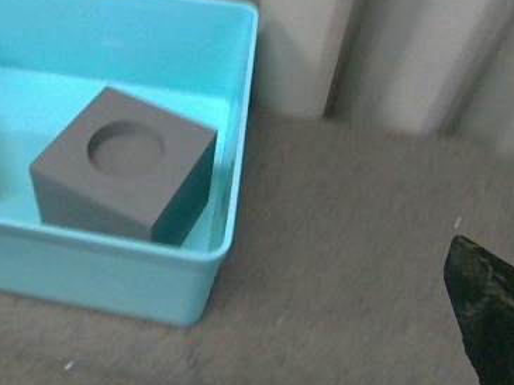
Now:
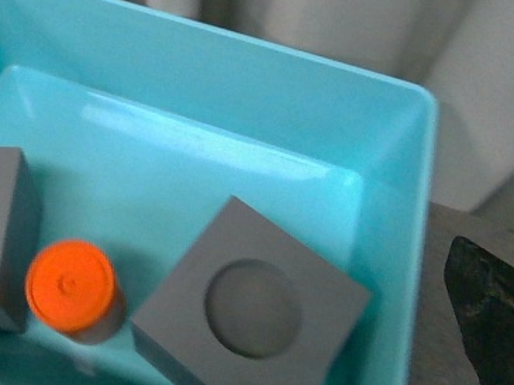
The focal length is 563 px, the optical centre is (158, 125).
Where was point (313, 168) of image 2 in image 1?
[186, 100]
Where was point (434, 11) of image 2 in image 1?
out of view
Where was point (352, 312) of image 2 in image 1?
[202, 142]
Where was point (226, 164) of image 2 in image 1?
hidden
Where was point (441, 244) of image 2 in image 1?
[291, 138]
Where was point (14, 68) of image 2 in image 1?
out of view
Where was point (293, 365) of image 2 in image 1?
[158, 177]
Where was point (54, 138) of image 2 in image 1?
out of view
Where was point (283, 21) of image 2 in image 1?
out of view
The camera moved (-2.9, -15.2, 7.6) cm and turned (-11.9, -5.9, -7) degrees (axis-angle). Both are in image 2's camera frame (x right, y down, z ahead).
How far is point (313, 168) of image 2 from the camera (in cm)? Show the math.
In image 1: (186, 100)
Lens distortion: small
Corrected for the turn = (186, 100) rotated by (11.9, 5.9, 7) degrees = (257, -13)
Shift in y = -13 − 168 = -181 px
Pixels from centre = -13 − 125 = -138 px
Depth = (focal length × move down − pixels from centre × move ahead) / shift = (563 × (-15.2) − (-138) × 7.6) / (-181) = (-8557.6 − (-1048.8)) / (-181) = -7508.8 / (-181) = 41.5 cm
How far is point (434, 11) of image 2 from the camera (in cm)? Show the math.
In image 1: out of view, so can't triangulate
Depth by eye ≈ 32.3 cm
